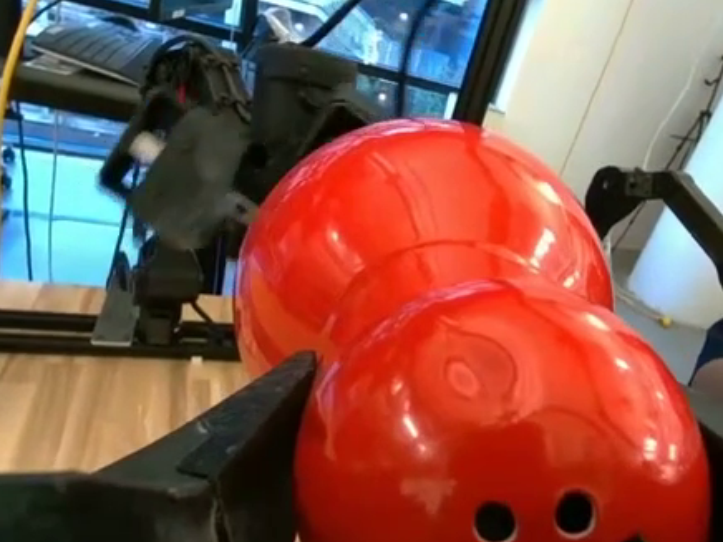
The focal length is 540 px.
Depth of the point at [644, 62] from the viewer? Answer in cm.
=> around 312.0 cm
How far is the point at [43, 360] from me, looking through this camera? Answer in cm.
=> around 72.5 cm
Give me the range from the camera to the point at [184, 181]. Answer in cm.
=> around 24.1 cm
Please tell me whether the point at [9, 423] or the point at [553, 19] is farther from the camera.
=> the point at [553, 19]
